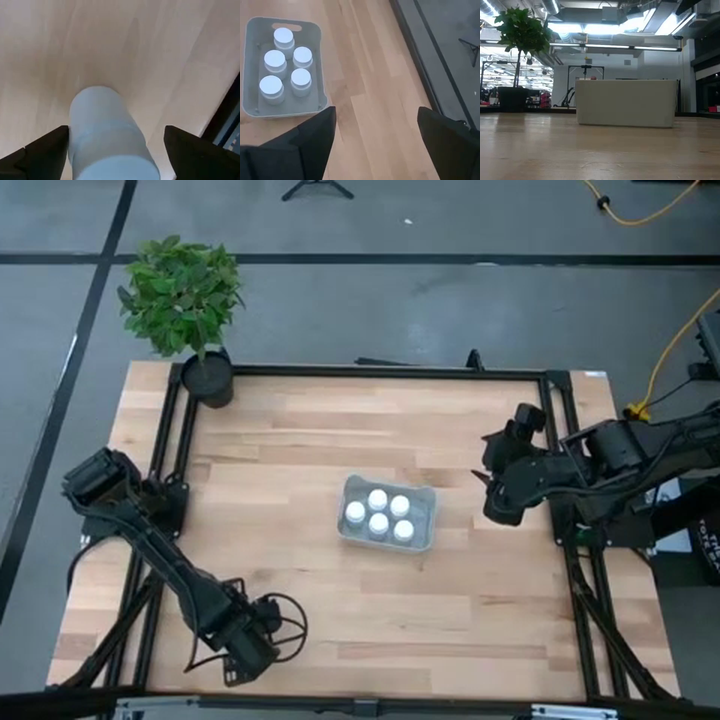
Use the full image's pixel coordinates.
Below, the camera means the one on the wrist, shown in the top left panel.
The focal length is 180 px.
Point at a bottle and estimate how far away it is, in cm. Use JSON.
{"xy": [106, 139], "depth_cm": 7.9}
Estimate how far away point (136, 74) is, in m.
0.13
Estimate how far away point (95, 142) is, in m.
0.08
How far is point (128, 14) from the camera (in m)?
0.12
